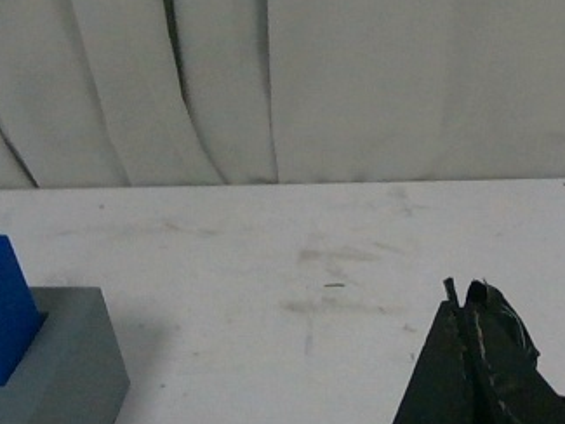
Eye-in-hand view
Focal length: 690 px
Query: For the log: distance between the spot at (551, 419) and the spot at (355, 244)?
1: 0.885 m 2: 0.471 m 3: 0.250 m
Result: 2
Query: So which is further, the spot at (551, 419) or the spot at (421, 77)?
1: the spot at (551, 419) 2: the spot at (421, 77)
Result: 2
Query: What's the range from the camera to the spot at (355, 244)?
1: 2.798 m 2: 0.542 m 3: 0.937 m 4: 1.619 m
Result: 2
Query: i need the depth for the spot at (155, 165)
1: 0.869 m 2: 0.613 m 3: 0.306 m 4: 0.433 m
Result: 2
Query: Please report the distance between the lens and the spot at (42, 417).
1: 0.345 m 2: 0.164 m
Result: 1
Query: Give the depth of the spot at (289, 339) relative to the camera.
1: 1.878 m 2: 0.470 m 3: 0.939 m 4: 0.235 m
Result: 2
Query: Estimate the distance from the camera to the spot at (398, 195).
1: 1.190 m 2: 0.591 m 3: 0.293 m 4: 2.397 m
Result: 2
